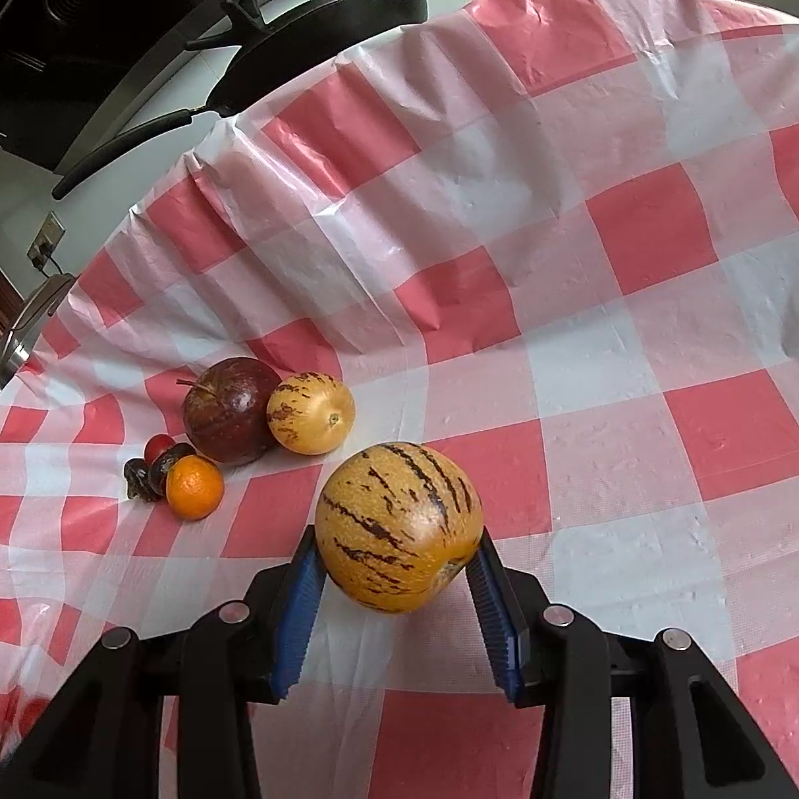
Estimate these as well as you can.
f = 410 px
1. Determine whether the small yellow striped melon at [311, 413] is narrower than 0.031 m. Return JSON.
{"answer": false}
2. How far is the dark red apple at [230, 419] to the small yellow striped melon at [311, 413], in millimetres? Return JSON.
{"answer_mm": 53}
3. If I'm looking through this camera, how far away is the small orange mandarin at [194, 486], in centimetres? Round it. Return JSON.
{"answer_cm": 22}
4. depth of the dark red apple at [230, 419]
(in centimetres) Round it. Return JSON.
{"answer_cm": 21}
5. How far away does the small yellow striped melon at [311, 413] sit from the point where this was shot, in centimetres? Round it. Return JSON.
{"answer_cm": 20}
